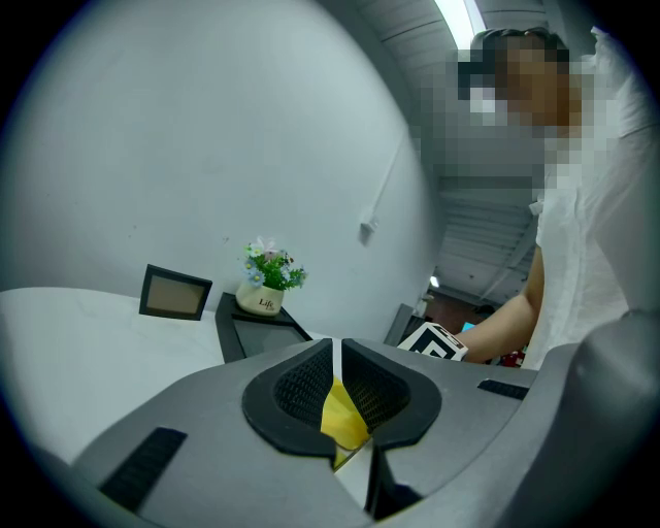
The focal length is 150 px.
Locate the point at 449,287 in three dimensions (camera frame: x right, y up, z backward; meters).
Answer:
(3.607, -0.736, -4.160)

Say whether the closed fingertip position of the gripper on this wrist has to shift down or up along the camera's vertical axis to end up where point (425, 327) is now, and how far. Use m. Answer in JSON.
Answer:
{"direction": "down", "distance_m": 0.036}

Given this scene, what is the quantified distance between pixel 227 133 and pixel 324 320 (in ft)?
2.67

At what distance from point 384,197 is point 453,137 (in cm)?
109.9

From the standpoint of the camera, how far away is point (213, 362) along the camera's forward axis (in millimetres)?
237

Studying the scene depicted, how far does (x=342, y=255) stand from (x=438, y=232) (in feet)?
6.02

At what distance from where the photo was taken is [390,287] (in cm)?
117.5

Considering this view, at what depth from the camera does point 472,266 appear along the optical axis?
282.0cm

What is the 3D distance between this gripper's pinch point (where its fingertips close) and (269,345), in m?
0.26

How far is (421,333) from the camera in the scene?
190mm

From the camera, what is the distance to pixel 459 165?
1186 mm

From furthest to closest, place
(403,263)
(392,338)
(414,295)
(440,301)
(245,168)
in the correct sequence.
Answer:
1. (440,301)
2. (414,295)
3. (392,338)
4. (403,263)
5. (245,168)

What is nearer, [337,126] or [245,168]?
[245,168]

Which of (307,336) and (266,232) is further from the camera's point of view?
(266,232)

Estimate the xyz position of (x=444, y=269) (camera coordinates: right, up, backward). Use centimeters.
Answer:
(289.8, -15.9, -352.5)

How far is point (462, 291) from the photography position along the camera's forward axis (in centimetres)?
374.9

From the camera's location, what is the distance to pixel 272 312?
394 millimetres

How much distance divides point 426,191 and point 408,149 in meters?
0.50

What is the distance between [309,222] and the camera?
21.91 inches

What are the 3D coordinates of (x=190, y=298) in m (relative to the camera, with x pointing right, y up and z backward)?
(-0.330, -0.081, -0.284)

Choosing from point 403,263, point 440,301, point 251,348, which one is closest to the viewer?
point 251,348

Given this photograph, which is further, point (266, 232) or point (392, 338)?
point (392, 338)

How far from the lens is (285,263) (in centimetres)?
39.2

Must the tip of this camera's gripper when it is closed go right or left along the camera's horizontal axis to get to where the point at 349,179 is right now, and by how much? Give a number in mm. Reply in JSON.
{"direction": "right", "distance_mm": 63}

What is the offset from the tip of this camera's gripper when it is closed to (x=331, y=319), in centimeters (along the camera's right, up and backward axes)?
(-1.4, -23.8, -67.8)

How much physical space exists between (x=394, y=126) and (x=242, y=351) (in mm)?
1228

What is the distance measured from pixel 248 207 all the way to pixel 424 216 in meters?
1.48
